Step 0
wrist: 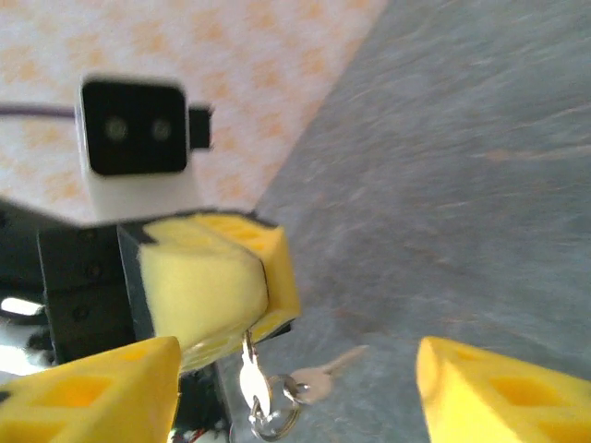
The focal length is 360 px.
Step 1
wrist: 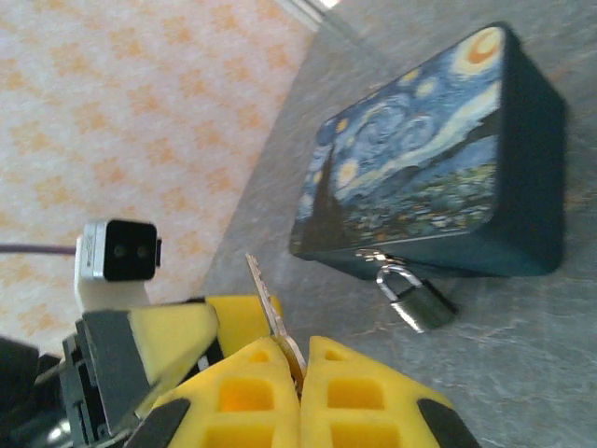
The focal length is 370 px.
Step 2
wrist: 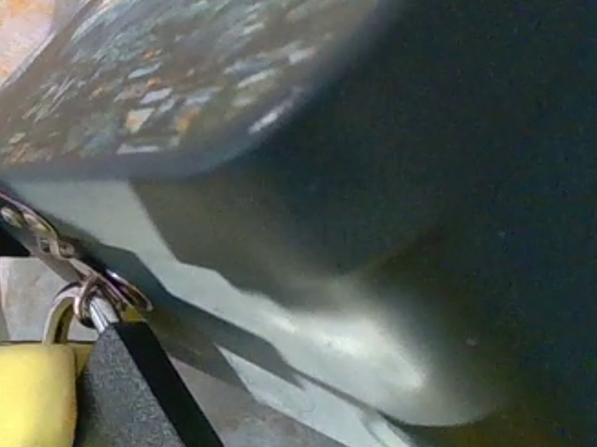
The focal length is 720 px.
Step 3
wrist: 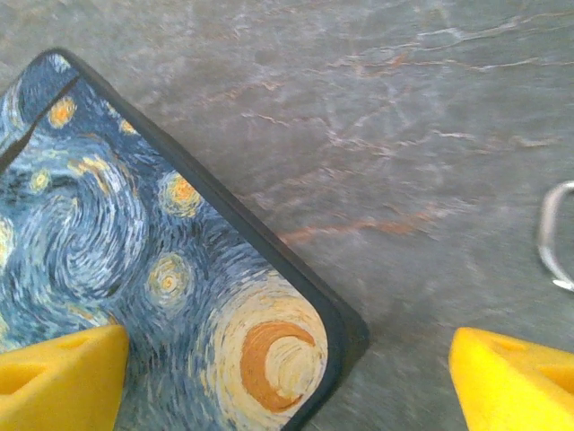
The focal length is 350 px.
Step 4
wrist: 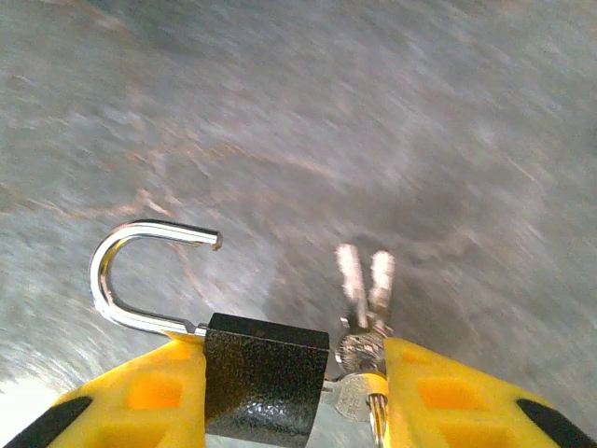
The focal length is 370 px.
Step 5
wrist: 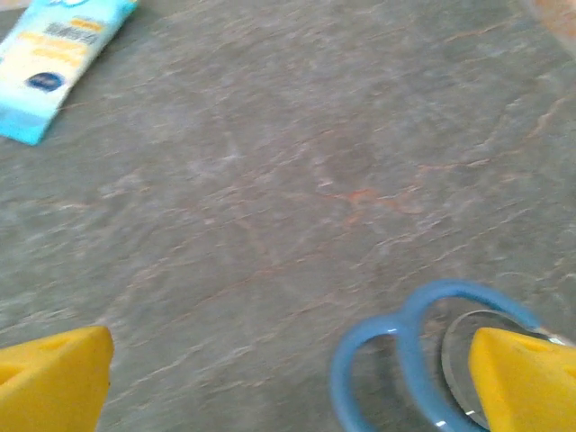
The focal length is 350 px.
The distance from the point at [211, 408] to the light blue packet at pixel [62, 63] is 255 mm.
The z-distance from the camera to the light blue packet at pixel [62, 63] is 254 mm.
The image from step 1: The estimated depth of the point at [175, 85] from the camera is 674 mm.
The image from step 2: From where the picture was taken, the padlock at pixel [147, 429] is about 109 mm away.
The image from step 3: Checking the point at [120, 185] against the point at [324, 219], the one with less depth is the point at [120, 185].
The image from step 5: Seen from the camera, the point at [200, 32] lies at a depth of 288 mm.
